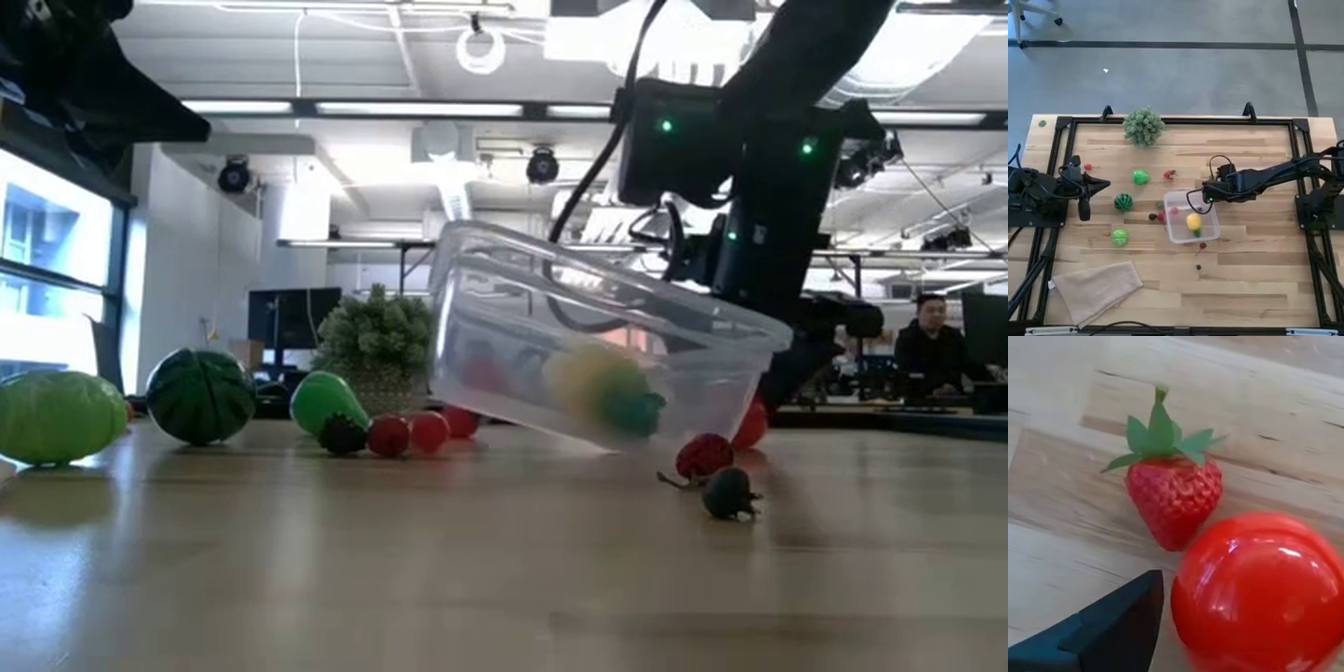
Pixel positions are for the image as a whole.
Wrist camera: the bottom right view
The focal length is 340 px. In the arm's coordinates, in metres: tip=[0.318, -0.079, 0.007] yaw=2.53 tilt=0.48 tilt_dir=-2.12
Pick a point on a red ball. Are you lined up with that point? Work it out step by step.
Red ball: at (1261, 602)
Spot straight below the gripper: (1260, 583)
Offset right in the picture ≈ -0.001 m
Offset up in the picture ≈ -0.003 m
Picture right, in the arm's axes = (cos(yaw), sin(yaw)) = (cos(2.53), sin(2.53)) = (-0.819, 0.574)
Picture up, in the arm's axes = (-sin(yaw), cos(yaw)) = (-0.574, -0.819)
Move = offset right × picture right + offset up × picture up = -0.001 × (-0.819, 0.574) + (-0.003) × (-0.574, -0.819) = (0.003, 0.002) m
New position = tip + move = (0.318, -0.079) + (0.003, 0.002) = (0.321, -0.077) m
Length of the move = √(0.003² + 0.002²) = 0.004 m
Lined up (within 0.02 m)? 0.004 < 0.02, so yes
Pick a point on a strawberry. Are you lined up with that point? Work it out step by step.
Strawberry: at (1171, 488)
Spot straight below the gripper: (1260, 583)
Offset right in the picture ≈ -0.027 m
Offset up in the picture ≈ 0.028 m
Picture right, in the arm's axes = (cos(yaw), sin(yaw)) = (cos(2.53), sin(2.53)) = (-0.819, 0.574)
Picture up, in the arm's axes = (-sin(yaw), cos(yaw)) = (-0.574, -0.819)
Move = offset right × picture right + offset up × picture up = -0.027 × (-0.819, 0.574) + 0.028 × (-0.574, -0.819) = (0.006, -0.038) m
New position = tip + move = (0.318, -0.079) + (0.006, -0.038) = (0.324, -0.117) m
Length of the move = √(0.006² + (-0.038)²) = 0.038 m
Lined up (within 0.02 m)? 0.038 ≥ 0.02, so no
